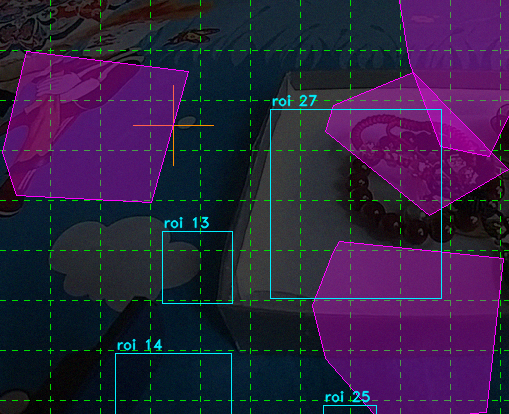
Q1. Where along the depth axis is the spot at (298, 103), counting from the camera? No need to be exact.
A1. 29 cm

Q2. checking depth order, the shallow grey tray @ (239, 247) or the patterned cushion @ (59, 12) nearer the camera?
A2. the shallow grey tray

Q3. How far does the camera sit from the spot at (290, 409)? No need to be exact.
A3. 17 cm

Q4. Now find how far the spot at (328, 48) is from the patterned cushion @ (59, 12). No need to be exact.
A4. 47 cm

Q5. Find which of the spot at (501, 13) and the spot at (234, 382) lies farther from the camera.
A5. the spot at (501, 13)

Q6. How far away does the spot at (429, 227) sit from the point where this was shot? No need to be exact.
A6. 20 cm

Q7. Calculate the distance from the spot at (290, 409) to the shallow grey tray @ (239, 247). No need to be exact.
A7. 7 cm

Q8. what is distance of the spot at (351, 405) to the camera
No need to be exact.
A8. 16 cm

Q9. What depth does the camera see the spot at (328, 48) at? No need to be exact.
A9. 38 cm

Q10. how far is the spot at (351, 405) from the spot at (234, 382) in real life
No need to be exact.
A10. 5 cm

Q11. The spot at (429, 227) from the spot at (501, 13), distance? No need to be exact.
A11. 32 cm

